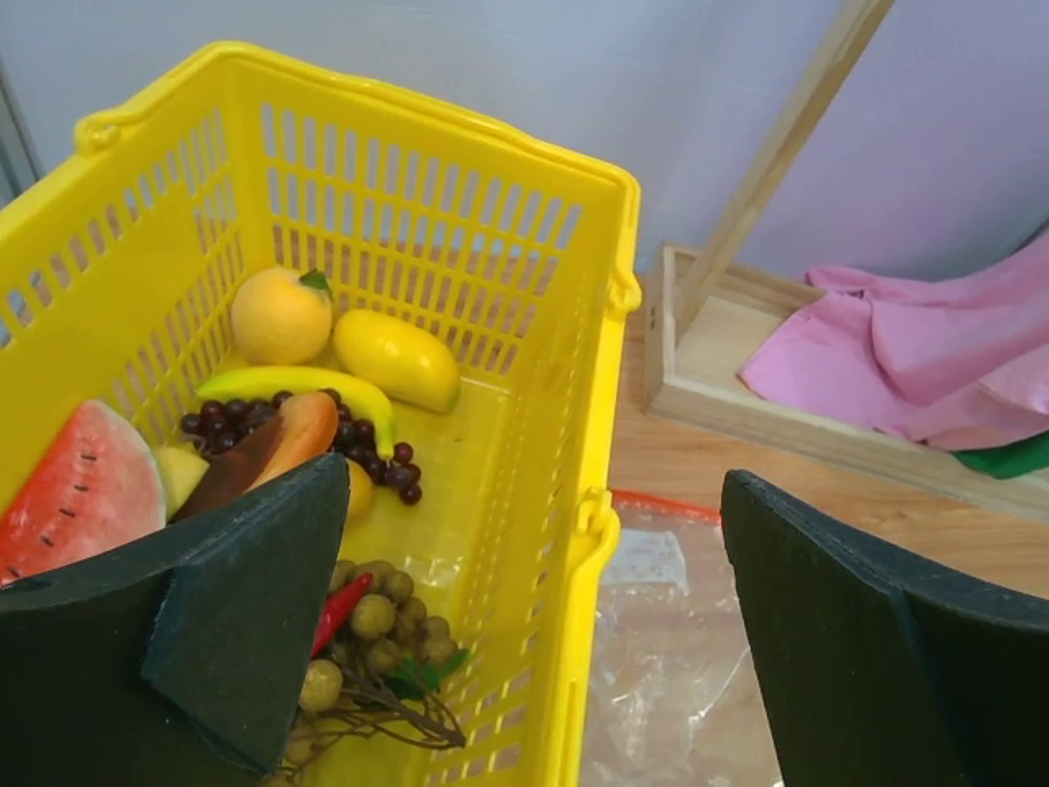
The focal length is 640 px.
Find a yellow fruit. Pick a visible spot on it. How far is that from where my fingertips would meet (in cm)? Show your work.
Where the fingertips would meet: pixel (531, 479), depth ≈ 14.9 cm
Yellow fruit: pixel (282, 307), depth ≈ 52.0 cm
Ahead = object depth - fingertip depth = 52.0 - 14.9 = 37.1 cm
Right of the fingertips ≈ -20.4 cm
Down from the fingertips ≈ -9.3 cm
Total distance = √(ahead² + right² + down²) = √(37.1² + (-20.4)² + (-9.3)²) = 43.3 cm
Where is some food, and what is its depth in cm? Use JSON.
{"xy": [92, 495], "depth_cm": 36.4}
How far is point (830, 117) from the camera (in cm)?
68.9
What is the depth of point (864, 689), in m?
0.084
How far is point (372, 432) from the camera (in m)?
0.512
